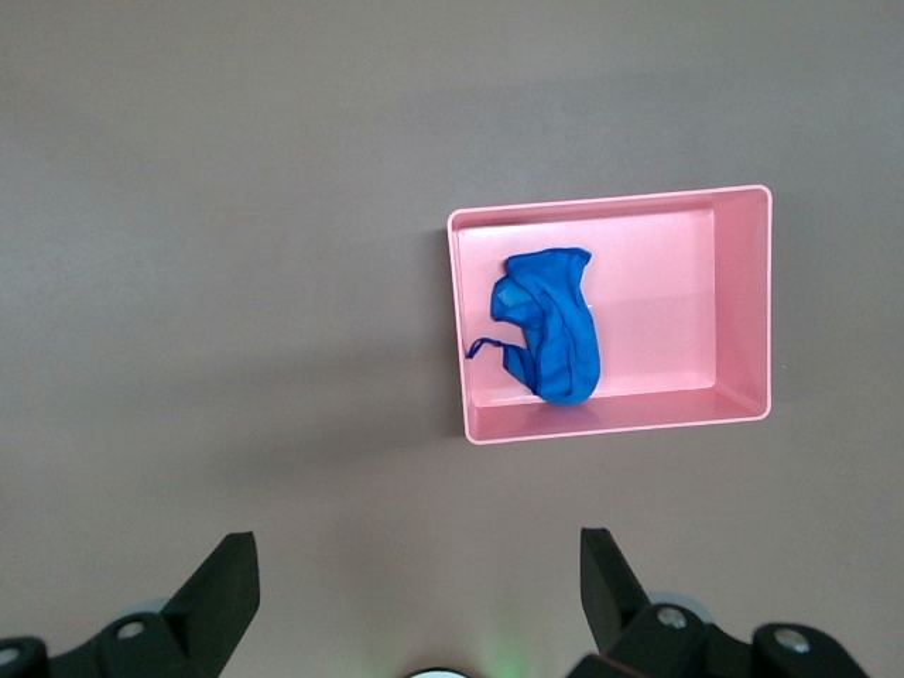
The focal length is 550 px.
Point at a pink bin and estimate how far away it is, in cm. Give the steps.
Pixel: (675, 276)
Edges: (458, 327), (768, 302)
Size in the image = √((768 − 458)² + (327 − 302)²) = 311 px
Actual size ≈ 33.7 cm
Depth = focal length × actual size / size in the image = 550 × 33.7 / 311 = 59.6 cm
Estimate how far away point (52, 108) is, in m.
0.612
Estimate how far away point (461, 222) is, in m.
0.597
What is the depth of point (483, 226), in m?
0.636
